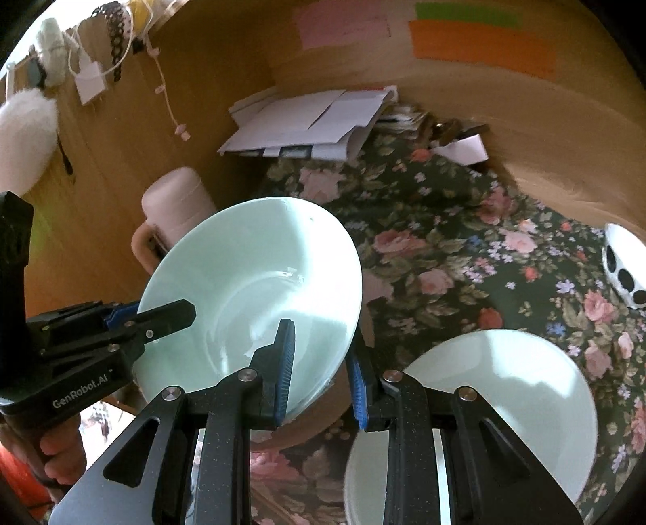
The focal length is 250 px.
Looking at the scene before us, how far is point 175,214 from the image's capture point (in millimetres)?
240

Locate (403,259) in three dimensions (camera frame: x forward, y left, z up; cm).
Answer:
(25.9, -9.3, 0.8)

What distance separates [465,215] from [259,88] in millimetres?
390

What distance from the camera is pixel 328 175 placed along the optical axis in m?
0.286

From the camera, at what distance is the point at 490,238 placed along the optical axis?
24.3 centimetres

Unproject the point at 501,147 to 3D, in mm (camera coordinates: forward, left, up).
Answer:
(254, -265, 172)

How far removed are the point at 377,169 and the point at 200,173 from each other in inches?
9.41

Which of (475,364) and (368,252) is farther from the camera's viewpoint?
(368,252)

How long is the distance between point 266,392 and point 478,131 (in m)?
0.336

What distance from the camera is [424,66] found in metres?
0.234

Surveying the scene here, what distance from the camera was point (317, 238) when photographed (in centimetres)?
14.6

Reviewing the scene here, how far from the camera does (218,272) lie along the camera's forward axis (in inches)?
6.96

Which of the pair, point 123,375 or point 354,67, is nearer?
point 123,375

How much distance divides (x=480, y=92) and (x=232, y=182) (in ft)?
1.275

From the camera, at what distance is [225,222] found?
0.167 meters

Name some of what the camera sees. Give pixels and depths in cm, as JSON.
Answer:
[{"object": "pale green plate", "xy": [505, 388], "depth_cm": 13.3}]

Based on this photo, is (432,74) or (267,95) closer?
(432,74)

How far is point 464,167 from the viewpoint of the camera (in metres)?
0.236
